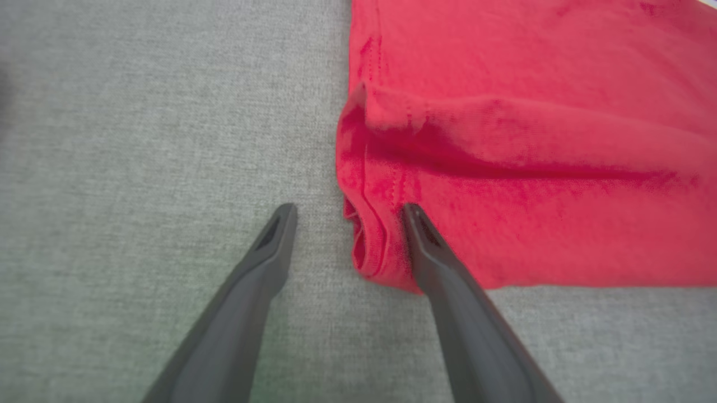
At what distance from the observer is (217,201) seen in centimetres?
9.8

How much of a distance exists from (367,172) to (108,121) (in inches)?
4.14

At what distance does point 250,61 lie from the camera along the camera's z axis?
0.125 metres

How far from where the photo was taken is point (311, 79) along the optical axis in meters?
0.123

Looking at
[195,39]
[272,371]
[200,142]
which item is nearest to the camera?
[272,371]

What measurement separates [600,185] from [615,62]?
0.324 feet

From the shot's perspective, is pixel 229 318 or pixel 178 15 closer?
pixel 229 318

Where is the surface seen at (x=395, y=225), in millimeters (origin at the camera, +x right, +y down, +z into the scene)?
(14, 11, 98)

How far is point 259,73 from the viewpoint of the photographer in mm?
122

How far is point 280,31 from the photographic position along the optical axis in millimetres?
135

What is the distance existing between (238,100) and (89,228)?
71 millimetres

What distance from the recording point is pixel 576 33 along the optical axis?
6.31 inches

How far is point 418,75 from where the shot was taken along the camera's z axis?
0.133m

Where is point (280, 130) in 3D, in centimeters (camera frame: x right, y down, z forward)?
(-3.1, -2.6, 11.2)

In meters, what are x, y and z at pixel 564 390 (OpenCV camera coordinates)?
(0.070, 0.066, 0.088)

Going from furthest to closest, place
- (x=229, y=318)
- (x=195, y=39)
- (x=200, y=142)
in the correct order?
(x=195, y=39) → (x=200, y=142) → (x=229, y=318)

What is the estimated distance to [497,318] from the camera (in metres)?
0.062

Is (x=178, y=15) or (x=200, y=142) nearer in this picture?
(x=200, y=142)

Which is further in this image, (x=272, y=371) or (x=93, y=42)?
(x=93, y=42)

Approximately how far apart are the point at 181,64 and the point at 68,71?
0.163ft

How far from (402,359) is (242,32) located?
0.156m

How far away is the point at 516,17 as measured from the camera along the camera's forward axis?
0.159 metres

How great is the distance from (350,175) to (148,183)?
0.074 metres
